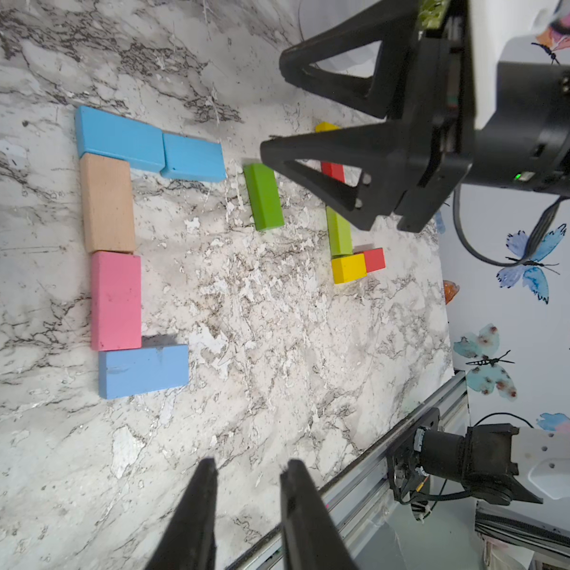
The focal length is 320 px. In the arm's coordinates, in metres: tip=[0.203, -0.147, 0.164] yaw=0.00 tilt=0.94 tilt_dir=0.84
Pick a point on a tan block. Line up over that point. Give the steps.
Tan block: at (109, 228)
Where the gripper would land: (87, 406)
Offset right in the picture ≈ 0.000 m
Offset up in the picture ≈ 0.109 m
Picture right, in the arm's axes = (cos(yaw), sin(yaw)) = (cos(0.00), sin(0.00)) = (1.000, 0.000)
Picture up, in the arm's axes = (-sin(yaw), cos(yaw)) = (0.000, 1.000)
Move = offset right × picture right + offset up × picture up = 0.000 × (1.000, 0.000) + 0.109 × (0.000, 1.000) = (0.000, 0.109) m
Goal = tip + move = (0.203, -0.147) + (0.000, 0.109) = (0.203, -0.038) m
Length of the move = √(0.000² + 0.109²) = 0.109 m
Lined up already (within 0.02 m)? 0.109 ≥ 0.02, so no
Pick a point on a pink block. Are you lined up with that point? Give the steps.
Pink block: at (115, 319)
Where the gripper would land: (87, 406)
Offset right in the picture ≈ 0.008 m
Offset up in the picture ≈ 0.052 m
Picture right, in the arm's axes = (cos(yaw), sin(yaw)) = (cos(0.00), sin(0.00)) = (1.000, 0.000)
Picture up, in the arm's axes = (-sin(yaw), cos(yaw)) = (0.000, 1.000)
Move = offset right × picture right + offset up × picture up = 0.008 × (1.000, 0.000) + 0.052 × (0.000, 1.000) = (0.008, 0.052) m
Goal = tip + move = (0.203, -0.147) + (0.008, 0.052) = (0.211, -0.095) m
Length of the move = √(0.008² + 0.052²) = 0.053 m
Lined up (within 0.02 m)? 0.053 ≥ 0.02, so no
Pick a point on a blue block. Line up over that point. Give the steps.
Blue block: at (109, 135)
Where the gripper would land: (87, 406)
Offset right in the picture ≈ -0.005 m, ignoring height (the point only appears right of the landing spot because of the viewpoint)
Offset up in the picture ≈ 0.170 m
Picture right, in the arm's axes = (cos(yaw), sin(yaw)) = (cos(0.00), sin(0.00)) = (1.000, 0.000)
Picture up, in the arm's axes = (-sin(yaw), cos(yaw)) = (0.000, 1.000)
Move = offset right × picture right + offset up × picture up = -0.005 × (1.000, 0.000) + 0.170 × (0.000, 1.000) = (-0.005, 0.170) m
Goal = tip + move = (0.203, -0.147) + (-0.005, 0.170) = (0.198, 0.023) m
Length of the move = √((-0.005)² + 0.170²) = 0.170 m
Lined up already (within 0.02 m)? 0.170 ≥ 0.02, so no
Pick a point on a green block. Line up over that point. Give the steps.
Green block: at (264, 218)
Where the gripper would land: (87, 406)
Offset right in the picture ≈ 0.143 m
Offset up in the picture ≈ 0.152 m
Picture right, in the arm's axes = (cos(yaw), sin(yaw)) = (cos(0.00), sin(0.00)) = (1.000, 0.000)
Picture up, in the arm's axes = (-sin(yaw), cos(yaw)) = (0.000, 1.000)
Move = offset right × picture right + offset up × picture up = 0.143 × (1.000, 0.000) + 0.152 × (0.000, 1.000) = (0.143, 0.152) m
Goal = tip + move = (0.203, -0.147) + (0.143, 0.152) = (0.346, 0.005) m
Length of the move = √(0.143² + 0.152²) = 0.209 m
Lined up already (within 0.02 m)? 0.209 ≥ 0.02, so no
